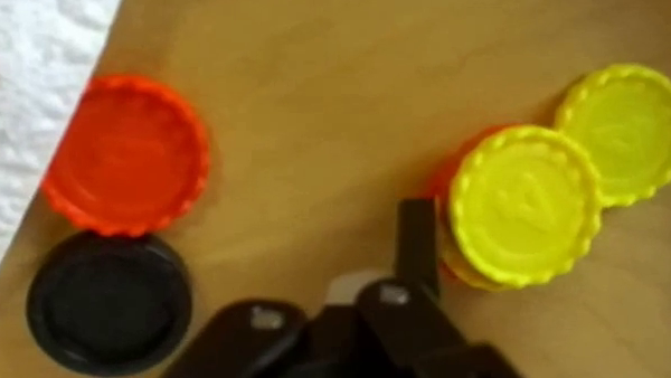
Determine whether point x=594, y=96 or point x=236, y=364 is closer to the camera. -> Point x=236, y=364.
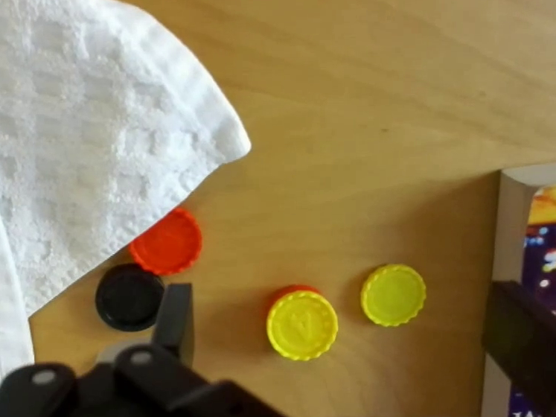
Determine whether point x=444, y=354 or point x=27, y=209 is closer to the camera. -> Point x=27, y=209.
